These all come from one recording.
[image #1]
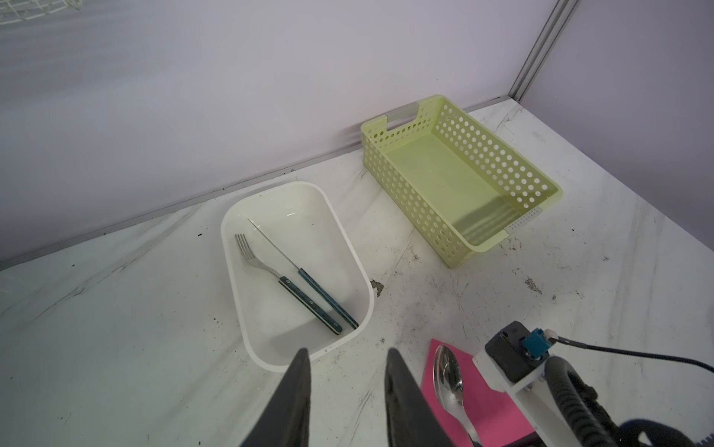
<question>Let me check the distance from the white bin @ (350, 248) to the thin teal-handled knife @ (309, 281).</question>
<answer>Somewhere around 0.080 m.</answer>
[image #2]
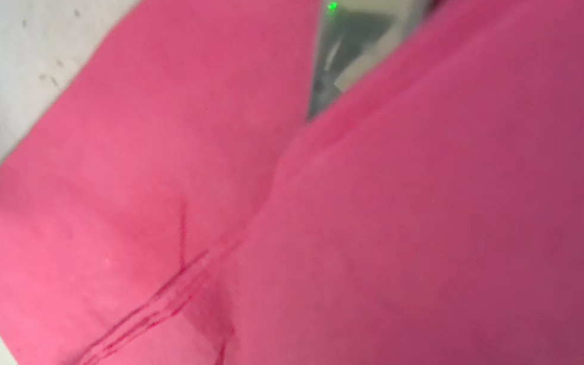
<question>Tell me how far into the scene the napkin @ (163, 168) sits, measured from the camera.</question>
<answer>Approximately 0.069 m.</answer>
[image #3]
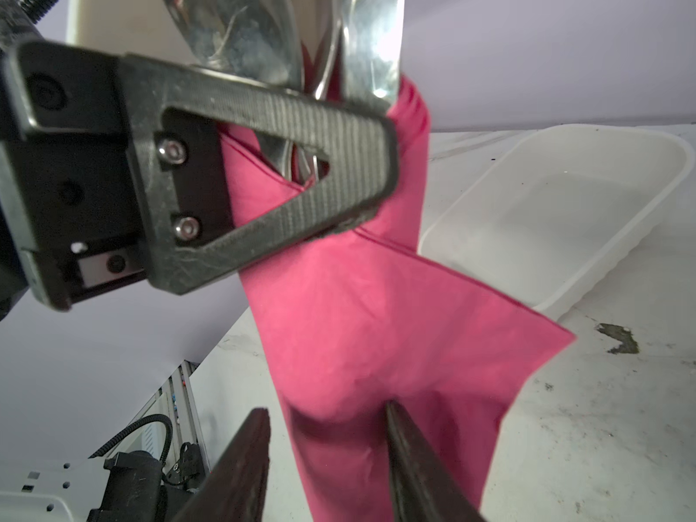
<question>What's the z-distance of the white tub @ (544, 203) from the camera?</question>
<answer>It's about 0.404 m away.</answer>
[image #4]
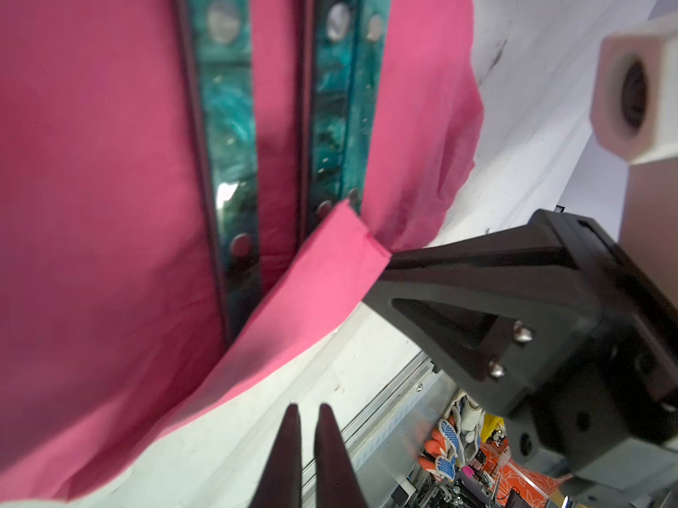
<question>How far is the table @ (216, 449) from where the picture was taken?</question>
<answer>I'd say 0.130 m.</answer>
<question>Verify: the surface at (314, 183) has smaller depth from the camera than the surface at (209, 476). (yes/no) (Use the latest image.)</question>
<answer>yes</answer>
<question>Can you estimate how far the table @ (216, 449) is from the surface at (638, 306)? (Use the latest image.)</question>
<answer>~0.170 m</answer>
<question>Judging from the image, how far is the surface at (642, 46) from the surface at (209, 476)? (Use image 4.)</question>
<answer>Approximately 0.209 m.</answer>
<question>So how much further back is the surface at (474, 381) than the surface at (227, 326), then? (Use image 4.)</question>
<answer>I'd say 0.043 m.</answer>
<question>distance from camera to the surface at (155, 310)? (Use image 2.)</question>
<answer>Maybe 0.078 m.</answer>
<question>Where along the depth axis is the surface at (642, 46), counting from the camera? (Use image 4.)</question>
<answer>Approximately 0.086 m.</answer>
